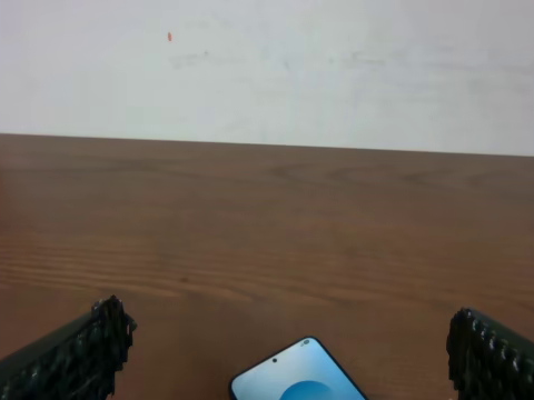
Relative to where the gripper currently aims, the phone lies 0.8 cm right and 14.8 cm down.
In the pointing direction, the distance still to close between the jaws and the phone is 10.2 cm.
